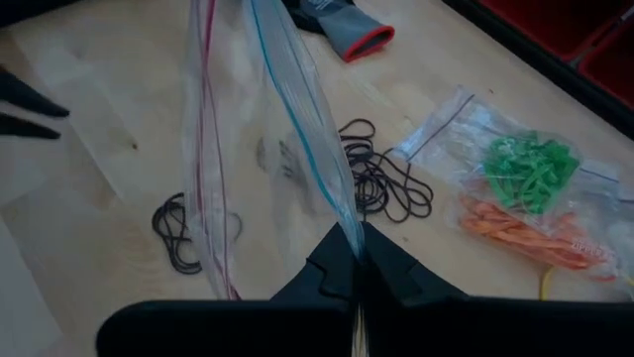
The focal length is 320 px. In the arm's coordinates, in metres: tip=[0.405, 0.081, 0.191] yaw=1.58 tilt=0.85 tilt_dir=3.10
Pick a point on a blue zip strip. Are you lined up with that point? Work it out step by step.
Blue zip strip: pixel (341, 220)
Where the gripper would land if lowered straight down: (319, 305)
Offset right in the picture ≈ -0.005 m, ignoring height (the point only appears right of the landing spot because of the viewpoint)
Offset up in the picture ≈ 0.001 m
Picture right, in the arm's axes = (cos(yaw), sin(yaw)) = (cos(1.58), sin(1.58)) = (-0.009, 1.000)
Picture up, in the arm's axes = (-sin(yaw), cos(yaw)) = (-1.000, -0.009)
Move = offset right × picture right + offset up × picture up = -0.005 × (-0.009, 1.000) + 0.001 × (-1.000, -0.009) = (-0.001, -0.005) m
Goal = tip + move = (0.405, 0.081) + (-0.001, -0.005) = (0.404, 0.076) m
Distance to move = √((-0.001)² + (-0.005)²) = 0.005 m
Lined up (within 0.02 m)? 0.005 < 0.02, so yes
